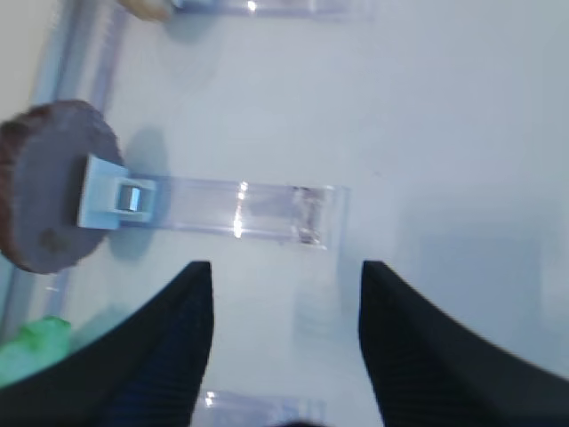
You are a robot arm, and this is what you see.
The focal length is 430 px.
Seen from the wrist camera, the meat patty is offset from the fingertips by 4.3 inches to the left.
